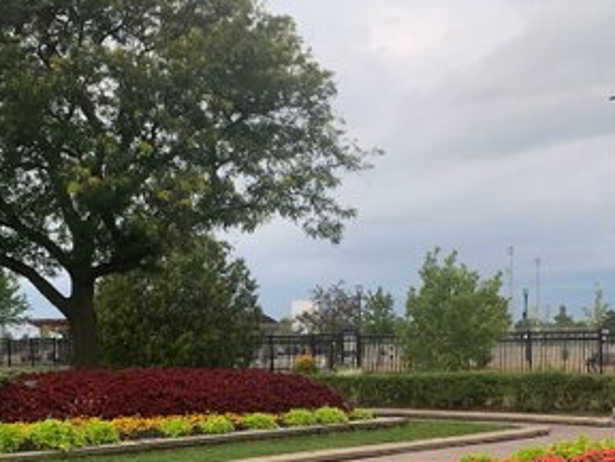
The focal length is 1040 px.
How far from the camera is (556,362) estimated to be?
1052 inches

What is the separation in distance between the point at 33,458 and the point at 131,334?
13728mm

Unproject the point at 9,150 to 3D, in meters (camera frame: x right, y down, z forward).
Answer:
(-5.79, -1.56, 19.90)

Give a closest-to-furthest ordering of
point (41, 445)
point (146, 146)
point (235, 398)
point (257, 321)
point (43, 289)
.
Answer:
point (41, 445)
point (235, 398)
point (146, 146)
point (43, 289)
point (257, 321)

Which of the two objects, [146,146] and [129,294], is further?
[129,294]

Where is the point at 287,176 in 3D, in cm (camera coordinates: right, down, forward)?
(-42, -109, 2082)

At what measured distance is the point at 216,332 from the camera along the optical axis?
25.3m

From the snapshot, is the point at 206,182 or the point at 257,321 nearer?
the point at 206,182

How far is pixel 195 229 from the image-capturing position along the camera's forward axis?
20270 millimetres

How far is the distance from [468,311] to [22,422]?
13525 millimetres

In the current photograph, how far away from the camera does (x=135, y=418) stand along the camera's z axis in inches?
547

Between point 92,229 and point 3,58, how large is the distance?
3824mm

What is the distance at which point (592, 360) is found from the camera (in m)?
25.8

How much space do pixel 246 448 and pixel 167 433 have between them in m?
1.06

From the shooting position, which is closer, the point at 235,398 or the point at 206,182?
the point at 235,398

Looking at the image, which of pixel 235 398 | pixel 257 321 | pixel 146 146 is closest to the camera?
pixel 235 398

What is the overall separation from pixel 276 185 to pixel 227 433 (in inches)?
290

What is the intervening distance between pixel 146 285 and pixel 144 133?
7012mm

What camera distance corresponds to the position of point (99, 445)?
12.5 m

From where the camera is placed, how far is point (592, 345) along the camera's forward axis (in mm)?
26707

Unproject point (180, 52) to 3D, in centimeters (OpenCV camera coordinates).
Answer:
(-234, -327, 1899)

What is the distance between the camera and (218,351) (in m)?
25.4

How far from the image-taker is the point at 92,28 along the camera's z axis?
67.4 feet
